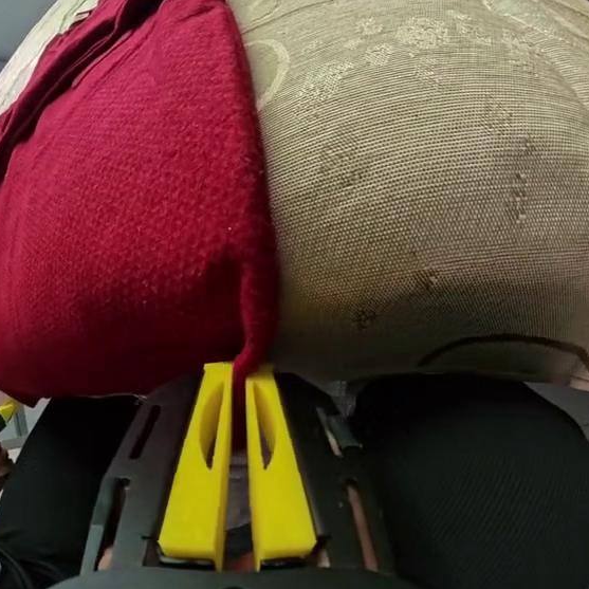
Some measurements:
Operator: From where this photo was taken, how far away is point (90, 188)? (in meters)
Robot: 0.180 meters.
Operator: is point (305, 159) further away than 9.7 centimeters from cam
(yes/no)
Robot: Yes.
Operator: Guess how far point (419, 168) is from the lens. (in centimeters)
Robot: 11.2 centimeters.
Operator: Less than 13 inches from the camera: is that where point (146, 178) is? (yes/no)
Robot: Yes.
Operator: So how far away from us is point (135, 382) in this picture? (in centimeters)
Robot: 20.6 centimeters.
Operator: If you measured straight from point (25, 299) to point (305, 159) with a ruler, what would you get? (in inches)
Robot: 10.7 inches.
